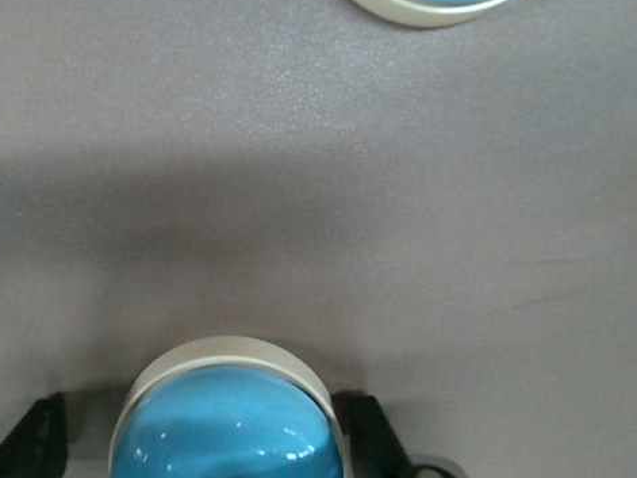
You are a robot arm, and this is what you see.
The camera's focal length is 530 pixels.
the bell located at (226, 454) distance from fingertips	0.050 m.
